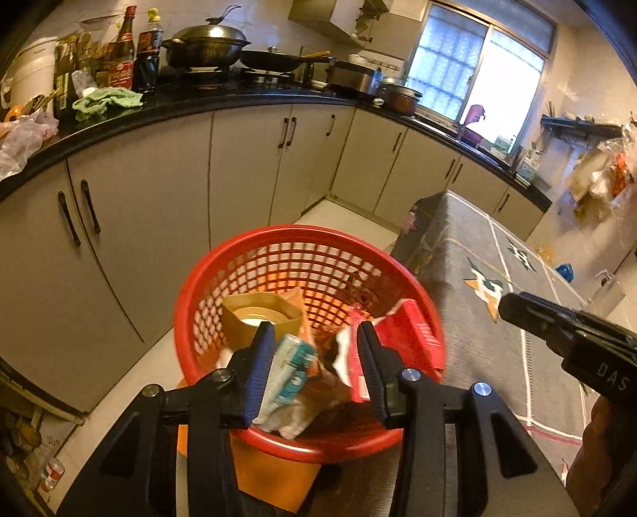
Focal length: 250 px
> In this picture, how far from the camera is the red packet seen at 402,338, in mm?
Maybe 181 millimeters.
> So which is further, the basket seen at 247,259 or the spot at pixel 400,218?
Probably the spot at pixel 400,218.
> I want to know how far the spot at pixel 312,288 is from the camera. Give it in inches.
The spot at pixel 312,288 sits about 10.7 inches away.
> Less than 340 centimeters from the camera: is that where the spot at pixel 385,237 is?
Yes.
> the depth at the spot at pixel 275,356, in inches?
Its depth is about 6.5 inches.
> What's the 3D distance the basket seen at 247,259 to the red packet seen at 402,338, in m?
The distance is about 0.155 meters.
